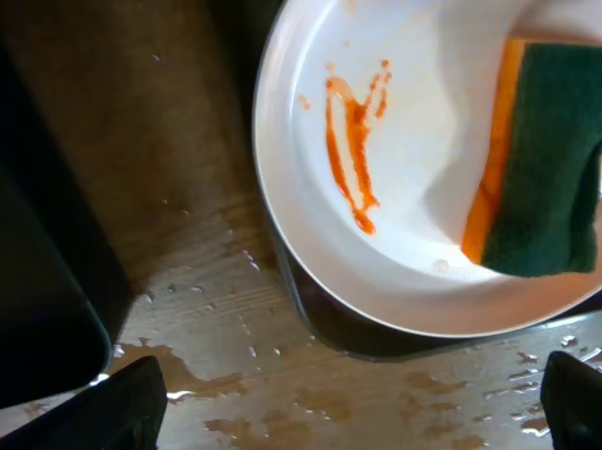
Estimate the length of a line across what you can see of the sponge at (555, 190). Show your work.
Actual size ~ 9.4 cm
Opposite edges: (537, 275), (588, 45)
Size in pixels = sqrt((588 - 537)**2 + (275 - 45)**2) = 236 px
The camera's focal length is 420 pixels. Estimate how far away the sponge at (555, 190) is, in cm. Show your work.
Depth = focal length * actual size / size in pixels = 420 * 9.4 / 236 = 16.7 cm
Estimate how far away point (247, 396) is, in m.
0.236
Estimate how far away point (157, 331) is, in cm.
21.5
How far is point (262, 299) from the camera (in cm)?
21.3
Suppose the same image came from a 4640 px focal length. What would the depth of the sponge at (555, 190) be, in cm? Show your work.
Depth = focal length * actual size / size in pixels = 4640 * 9.4 / 236 = 184.8 cm
